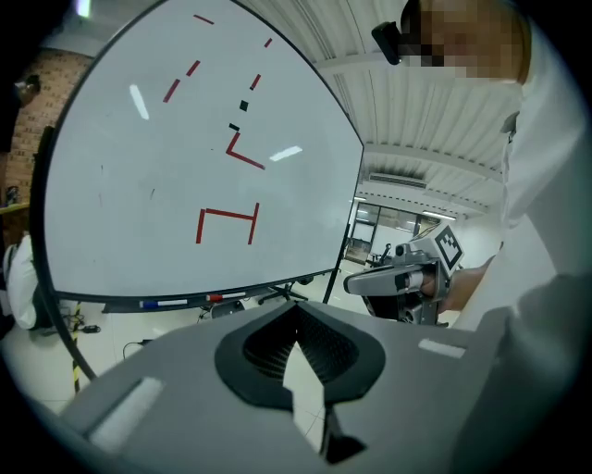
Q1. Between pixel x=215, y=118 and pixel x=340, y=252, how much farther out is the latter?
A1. 68.5 cm farther.

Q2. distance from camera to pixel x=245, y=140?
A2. Depth: 30.1 cm.

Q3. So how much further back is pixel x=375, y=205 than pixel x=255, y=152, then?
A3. Close to 395.4 cm.

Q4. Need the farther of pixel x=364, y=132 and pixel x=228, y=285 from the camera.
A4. Pixel x=364, y=132, it's more distant.

